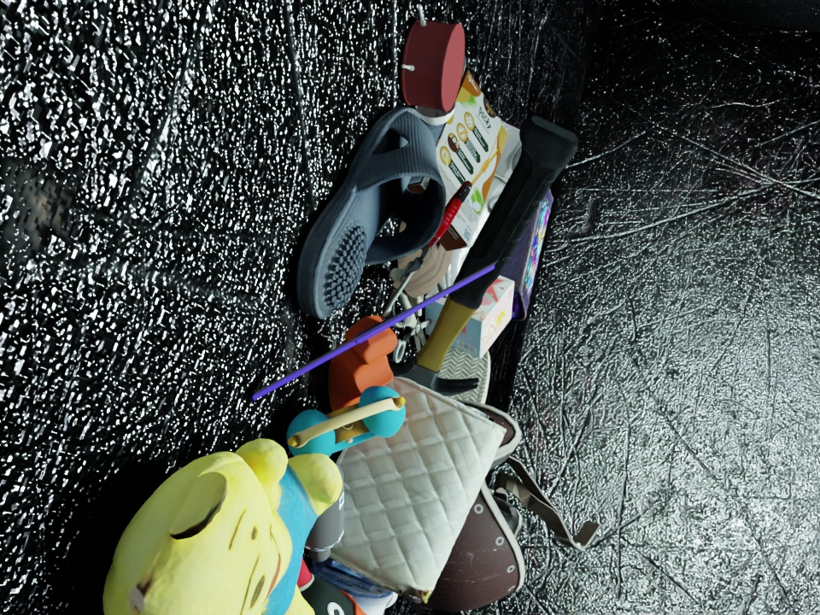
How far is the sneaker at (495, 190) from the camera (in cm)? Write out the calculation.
Opposite edges: (514, 126), (451, 285)
True span across the line of sight ≈ 22.7 cm
Apparent span = sqrt((514 - 451)^2 + (285 - 126)^2) = 171 px
Focal length ≈ 780 px
Distance from the camera = focal length * true span / apparent span = 780 * 22.7 / 171 = 103.5 cm
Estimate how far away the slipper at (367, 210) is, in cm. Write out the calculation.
Opposite edges: (434, 125), (322, 319)
True span across the line of sight ≈ 19.4 cm
Apparent span = sqrt((434 - 322)^2 + (319 - 125)^2) = 224 px
Distance from the camera = focal length * true span / apparent span = 780 * 19.4 / 224 = 67.6 cm
